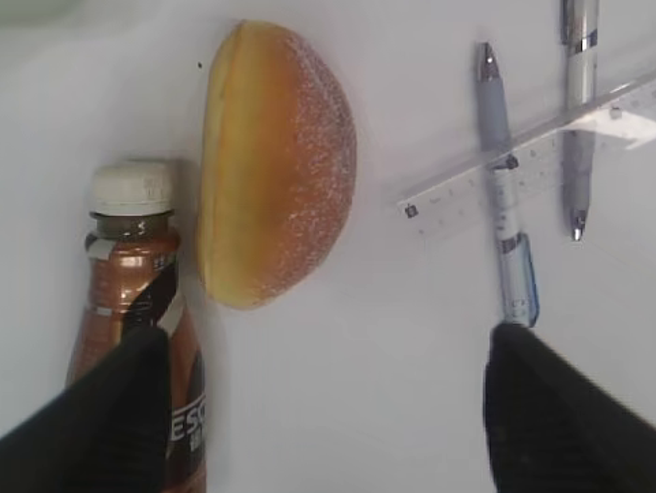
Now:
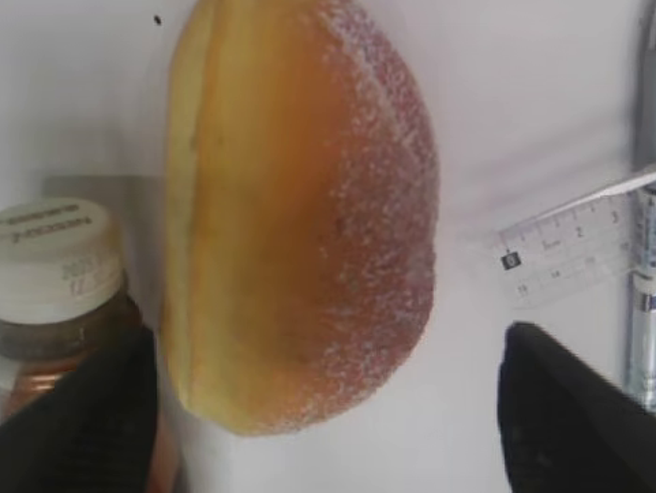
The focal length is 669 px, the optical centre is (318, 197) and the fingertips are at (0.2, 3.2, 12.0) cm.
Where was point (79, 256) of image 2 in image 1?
[154, 175]
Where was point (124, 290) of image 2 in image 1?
[171, 213]
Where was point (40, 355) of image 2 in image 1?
[126, 237]
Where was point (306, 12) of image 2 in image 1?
[280, 39]
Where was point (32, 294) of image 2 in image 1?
[126, 196]
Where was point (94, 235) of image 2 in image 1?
[161, 169]
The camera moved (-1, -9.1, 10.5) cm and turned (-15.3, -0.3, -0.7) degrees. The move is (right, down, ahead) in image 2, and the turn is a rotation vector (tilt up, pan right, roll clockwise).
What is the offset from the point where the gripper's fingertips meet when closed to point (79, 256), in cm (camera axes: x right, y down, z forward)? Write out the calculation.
Same point in image 1: (154, 175)
Lens distortion: small
Corrected for the turn = (154, 175) rotated by (15.3, 0.3, 0.7) degrees = (152, -12)
Disparity in y = -12 − 256 = -268 px
Pixels from centre = -12 − 197 = -209 px
Depth = (focal length × move down − pixels from centre × move ahead) ÷ disparity = (669 × (-9.1) − (-209) × 10.5) ÷ (-268) = (-6087.9 − (-2194.5)) ÷ (-268) = -3893.4 ÷ (-268) = 14.5 cm
Right of the camera = (x − centre x) × depth ÷ focal length = (79 − 318) × 14.5 ÷ 669 = -5.2 cm
Down from the camera = (y − centre y) × depth ÷ focal length = (256 − 197) × 14.5 ÷ 669 = 1.3 cm
Offset = (right, down, depth) − fingertips = (-5.2, 1.3, 14.5) − (0.2, 3.2, 12.0) = (-5.4, -1.9, 2.5) cm
Between the fingers? no
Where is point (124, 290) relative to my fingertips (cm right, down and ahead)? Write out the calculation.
Same point in image 1: (171, 213)
Lens distortion: small
Corrected for the turn = (171, 213) rotated by (15.3, 0.3, 0.7) degrees = (171, 29)
Disparity in y = 29 − 290 = -261 px
Pixels from centre = 29 − 197 = -168 px
Depth = (focal length × move down − pixels from centre × move ahead) ÷ disparity = (669 × (-9.1) − (-168) × 10.5) ÷ (-261) = (-6087.9 − (-1764)) ÷ (-261) = -4323.9 ÷ (-261) = 16.6 cm
Right of the camera = (x − centre x) × depth ÷ focal length = (124 − 318) × 16.6 ÷ 669 = -4.8 cm
Down from the camera = (y − centre y) × depth ÷ focal length = (290 − 197) × 16.6 ÷ 669 = 2.3 cm
Offset = (right, down, depth) − fingertips = (-4.8, 2.3, 16.6) − (0.2, 3.2, 12.0) = (-5.0, -0.9, 4.6) cm
Between the fingers? no
